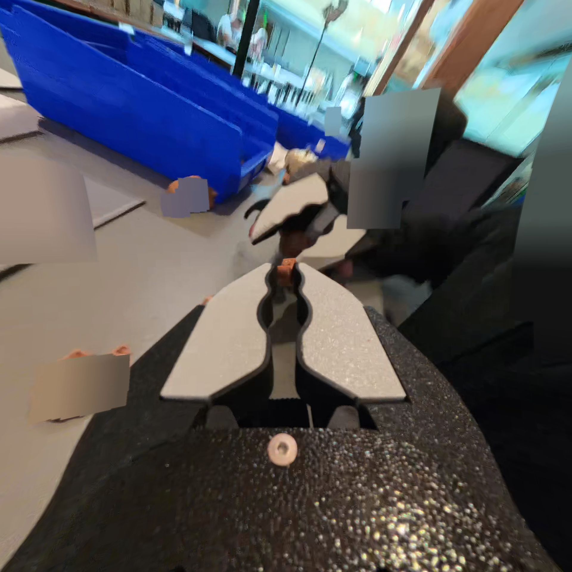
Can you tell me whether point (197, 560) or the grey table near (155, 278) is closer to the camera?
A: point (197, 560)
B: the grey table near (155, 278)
A: point (197, 560)
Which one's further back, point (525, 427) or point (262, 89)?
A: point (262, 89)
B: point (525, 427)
A: point (262, 89)
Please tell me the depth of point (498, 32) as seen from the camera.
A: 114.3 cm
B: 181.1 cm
A: 114.3 cm
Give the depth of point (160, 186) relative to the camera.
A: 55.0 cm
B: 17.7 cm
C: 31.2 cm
C: 31.2 cm
